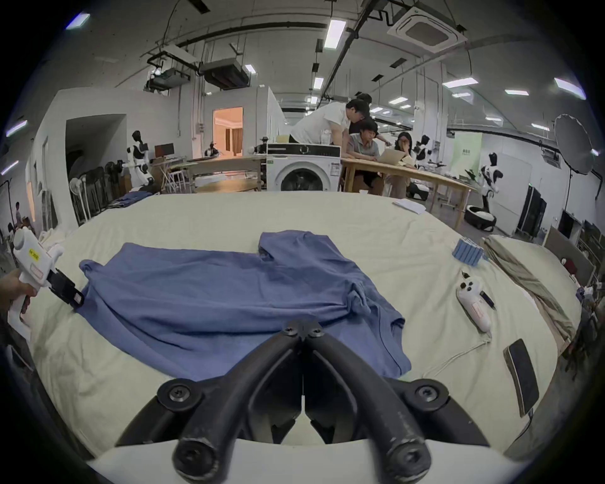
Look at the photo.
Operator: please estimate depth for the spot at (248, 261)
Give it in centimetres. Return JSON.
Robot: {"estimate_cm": 34.4}
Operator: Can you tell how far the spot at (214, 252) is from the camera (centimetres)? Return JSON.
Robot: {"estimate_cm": 35.7}
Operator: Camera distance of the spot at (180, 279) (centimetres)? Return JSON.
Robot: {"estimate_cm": 28.8}
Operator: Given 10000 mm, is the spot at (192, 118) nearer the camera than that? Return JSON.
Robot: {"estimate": true}
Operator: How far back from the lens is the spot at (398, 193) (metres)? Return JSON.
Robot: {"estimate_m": 2.038}
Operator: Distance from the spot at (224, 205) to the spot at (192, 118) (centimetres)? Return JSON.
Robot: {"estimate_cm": 608.9}
